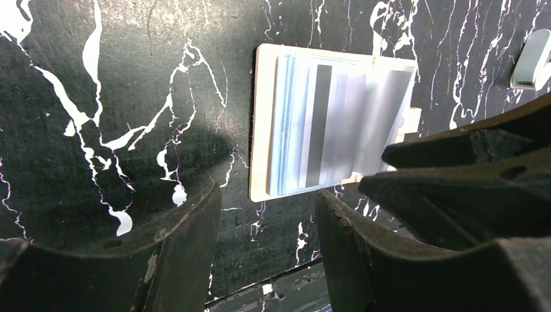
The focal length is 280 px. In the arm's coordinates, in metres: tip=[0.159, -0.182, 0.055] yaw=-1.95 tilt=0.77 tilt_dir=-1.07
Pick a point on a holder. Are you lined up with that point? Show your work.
Holder: at (266, 195)
Going straight down, the gripper lands at: (232, 168)
Gap right in the picture ~ 0.023 m
Gap up in the picture ~ -0.023 m
Picture right, in the arm's axes = (cos(yaw), sin(yaw)) = (cos(-1.95), sin(-1.95)) = (-0.370, -0.929)
Picture up, in the arm's axes = (-sin(yaw), cos(yaw)) = (0.929, -0.370)
Move = gap right * picture right + gap up * picture up = 0.023 * (-0.370, -0.929) + (-0.023) * (0.929, -0.370) = (-0.030, -0.013) m
New position = tip + move = (0.159, -0.182) + (-0.030, -0.013) = (0.129, -0.195) m
Distance to move = sqrt((-0.030)**2 + (-0.013)**2) = 0.033 m
Lined up (within 0.02 m)? 0.033 >= 0.02, so no
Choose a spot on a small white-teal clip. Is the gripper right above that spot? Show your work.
Small white-teal clip: at (530, 61)
Going straight down, the gripper lands at: (232, 168)
Gap right in the picture ~ 0.391 m
Gap up in the picture ~ 0.074 m
Picture right, in the arm's axes = (cos(yaw), sin(yaw)) = (cos(-1.95), sin(-1.95)) = (-0.370, -0.929)
Picture up, in the arm's axes = (-sin(yaw), cos(yaw)) = (0.929, -0.370)
Move = gap right * picture right + gap up * picture up = 0.391 * (-0.370, -0.929) + 0.074 * (0.929, -0.370) = (-0.076, -0.391) m
New position = tip + move = (0.159, -0.182) + (-0.076, -0.391) = (0.083, -0.573) m
Distance to move = sqrt((-0.076)**2 + (-0.391)**2) = 0.398 m
Lined up (within 0.02 m)? 0.398 >= 0.02, so no
